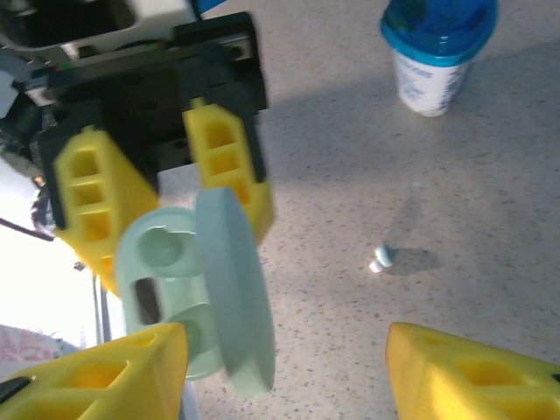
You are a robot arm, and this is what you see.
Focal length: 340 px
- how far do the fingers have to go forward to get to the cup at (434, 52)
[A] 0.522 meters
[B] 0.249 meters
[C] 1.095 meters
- [B]
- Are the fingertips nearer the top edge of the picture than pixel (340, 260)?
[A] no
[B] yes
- [A]
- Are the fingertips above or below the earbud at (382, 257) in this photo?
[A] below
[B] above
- [A]
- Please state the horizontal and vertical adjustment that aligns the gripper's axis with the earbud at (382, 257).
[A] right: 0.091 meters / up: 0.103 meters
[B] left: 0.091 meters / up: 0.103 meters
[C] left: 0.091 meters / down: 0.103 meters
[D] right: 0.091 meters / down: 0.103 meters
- [D]
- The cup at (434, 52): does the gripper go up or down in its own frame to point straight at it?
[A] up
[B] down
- [A]
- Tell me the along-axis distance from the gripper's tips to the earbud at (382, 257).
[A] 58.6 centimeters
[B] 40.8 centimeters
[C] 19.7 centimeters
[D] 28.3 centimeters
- [C]
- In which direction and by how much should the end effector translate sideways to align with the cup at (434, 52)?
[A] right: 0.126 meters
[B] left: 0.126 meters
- [A]
